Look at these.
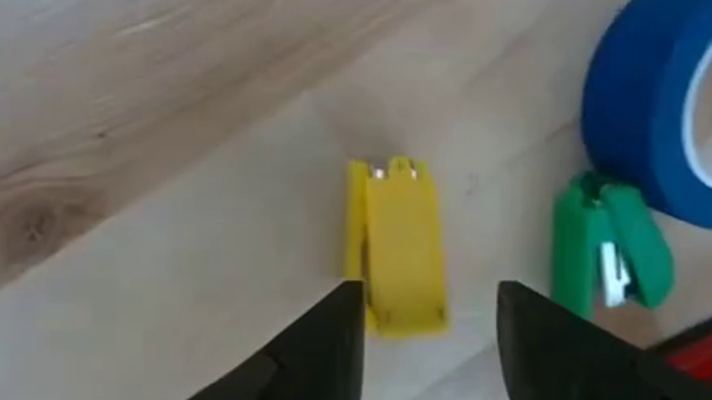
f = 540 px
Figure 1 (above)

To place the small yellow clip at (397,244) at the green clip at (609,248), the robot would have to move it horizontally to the right in the image.
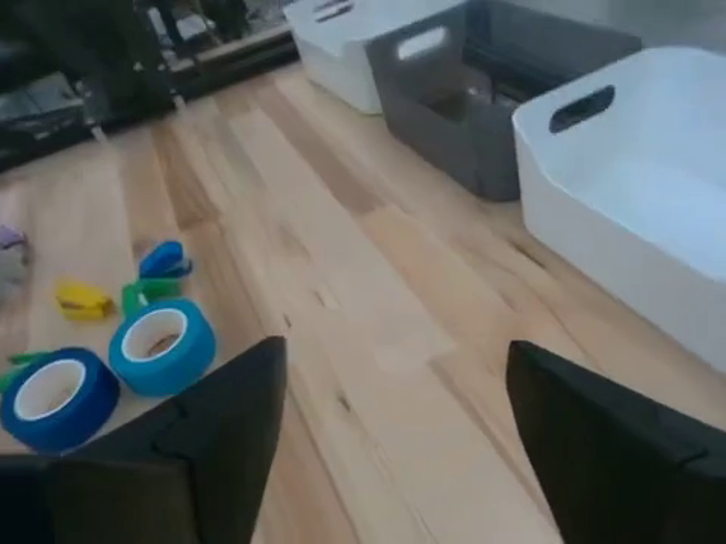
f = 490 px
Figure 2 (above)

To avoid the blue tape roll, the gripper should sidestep right.
